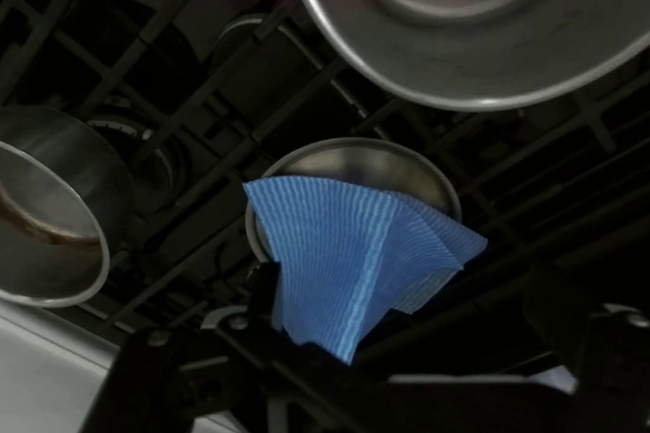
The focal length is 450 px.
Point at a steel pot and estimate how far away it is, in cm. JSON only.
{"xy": [28, 188], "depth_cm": 39.4}
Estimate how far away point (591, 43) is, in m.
0.248
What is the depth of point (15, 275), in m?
0.375
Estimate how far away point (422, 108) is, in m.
0.345
